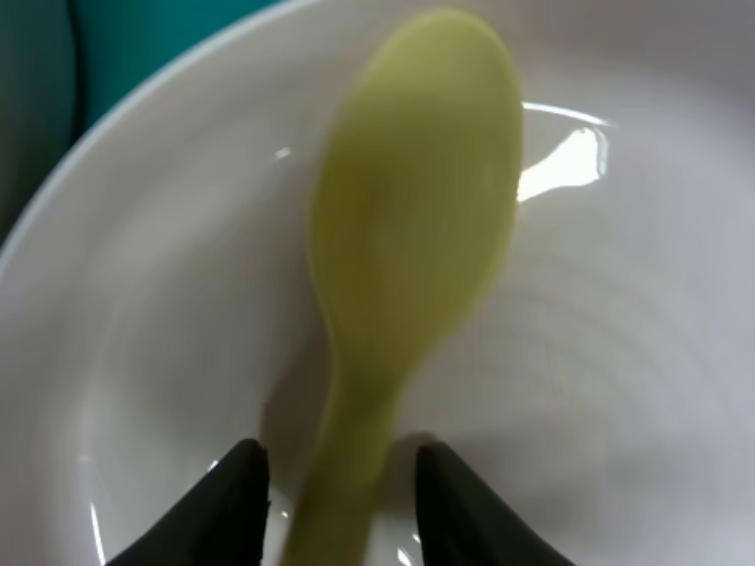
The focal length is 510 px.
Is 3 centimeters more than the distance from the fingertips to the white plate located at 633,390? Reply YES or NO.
NO.
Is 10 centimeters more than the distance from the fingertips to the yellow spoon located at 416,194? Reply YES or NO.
YES.
